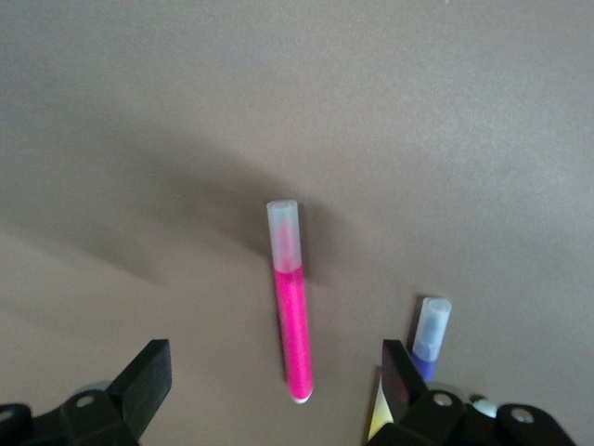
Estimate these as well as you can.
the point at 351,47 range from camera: 15.7 centimeters
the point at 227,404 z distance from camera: 24.6 centimeters
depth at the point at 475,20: 15.1 centimeters
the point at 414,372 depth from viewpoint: 12.1 centimeters
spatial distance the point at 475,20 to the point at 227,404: 26.1 centimeters
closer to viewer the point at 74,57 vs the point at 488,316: the point at 74,57
